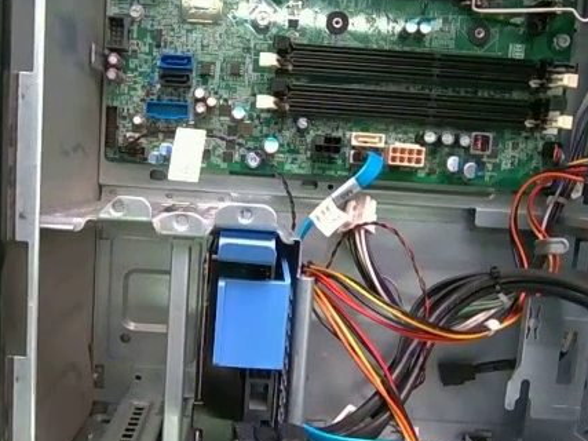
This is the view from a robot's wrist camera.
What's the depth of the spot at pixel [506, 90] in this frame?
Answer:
30.2 centimetres.
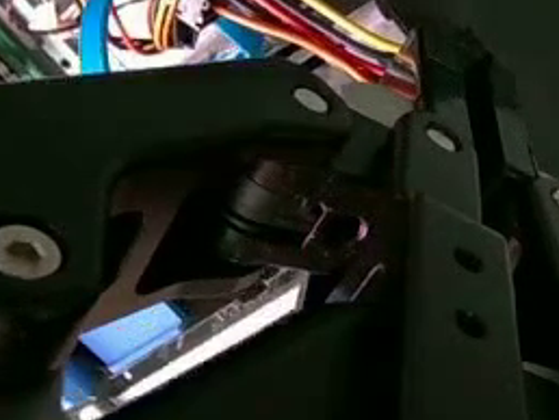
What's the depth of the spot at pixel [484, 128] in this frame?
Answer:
13.4 centimetres.
